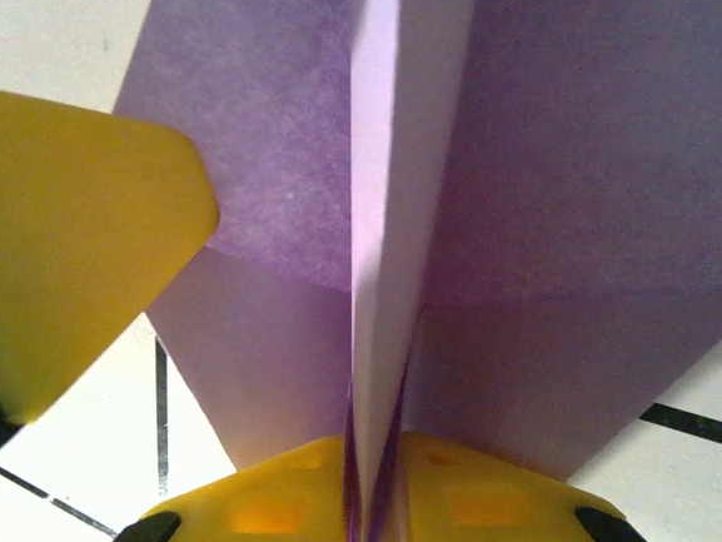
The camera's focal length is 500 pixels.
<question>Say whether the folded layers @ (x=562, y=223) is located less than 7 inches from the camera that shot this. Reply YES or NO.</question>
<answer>YES</answer>
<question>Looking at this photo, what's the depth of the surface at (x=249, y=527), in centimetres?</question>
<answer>The distance from the camera to the surface at (x=249, y=527) is 6.9 centimetres.</answer>
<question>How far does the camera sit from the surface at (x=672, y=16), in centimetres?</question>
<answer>From where the picture was taken, the surface at (x=672, y=16) is about 7.1 centimetres away.</answer>
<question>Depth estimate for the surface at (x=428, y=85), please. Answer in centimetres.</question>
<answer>The surface at (x=428, y=85) has a depth from the camera of 8.2 centimetres.</answer>
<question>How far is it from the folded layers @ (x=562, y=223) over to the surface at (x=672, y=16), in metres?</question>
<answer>A straight line from the folded layers @ (x=562, y=223) to the surface at (x=672, y=16) would be 0.033 metres long.</answer>
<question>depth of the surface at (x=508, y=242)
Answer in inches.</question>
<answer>Relative to the camera, the surface at (x=508, y=242) sits at a depth of 3.5 inches.</answer>
